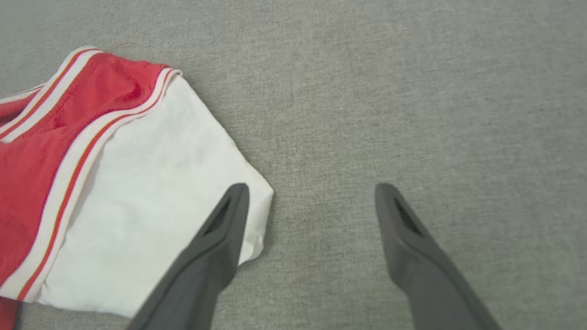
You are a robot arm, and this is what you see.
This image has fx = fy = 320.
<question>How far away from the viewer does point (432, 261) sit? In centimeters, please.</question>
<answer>Its depth is about 7.5 cm.</answer>
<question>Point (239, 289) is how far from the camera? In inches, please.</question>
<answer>Its depth is about 6.2 in.</answer>
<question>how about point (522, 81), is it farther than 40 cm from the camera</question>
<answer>nope</answer>
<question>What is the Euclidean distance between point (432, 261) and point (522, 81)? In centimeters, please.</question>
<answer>It's about 14.2 cm.</answer>
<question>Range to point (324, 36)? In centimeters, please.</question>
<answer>20.5 cm.</answer>
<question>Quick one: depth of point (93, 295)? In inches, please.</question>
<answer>Depth: 6.4 in.</answer>
